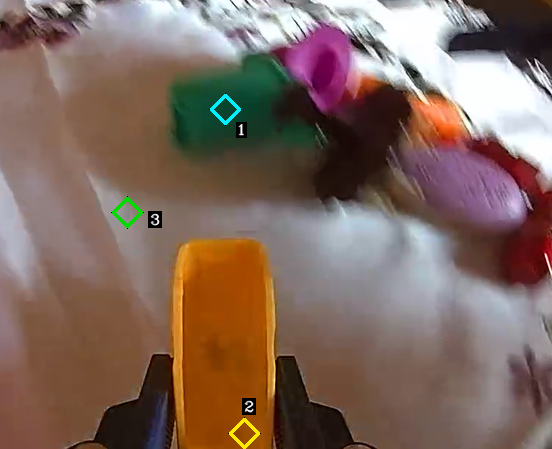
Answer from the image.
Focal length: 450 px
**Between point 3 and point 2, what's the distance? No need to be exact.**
Around 11 cm.

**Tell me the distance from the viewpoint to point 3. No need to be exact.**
Around 18 cm.

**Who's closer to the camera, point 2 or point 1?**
Point 2.

